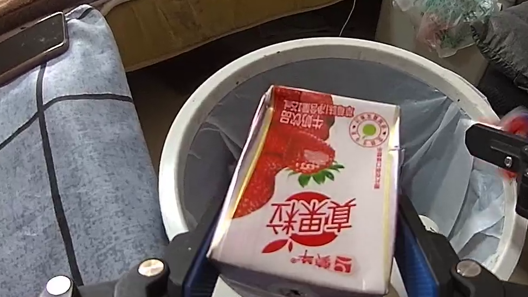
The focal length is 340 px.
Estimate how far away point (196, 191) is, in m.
0.211
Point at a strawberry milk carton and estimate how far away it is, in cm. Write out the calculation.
Pixel: (313, 187)
Edge pixels: (231, 186), (395, 214)
Span in pixels = √((395 - 231)² + (214 - 186)²) = 166 px
True span ≈ 5.0 cm
Depth = focal length × true span / span in pixels = 340 × 5.0 / 166 = 10.2 cm
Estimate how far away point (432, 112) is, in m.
0.274
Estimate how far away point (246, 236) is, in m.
0.087
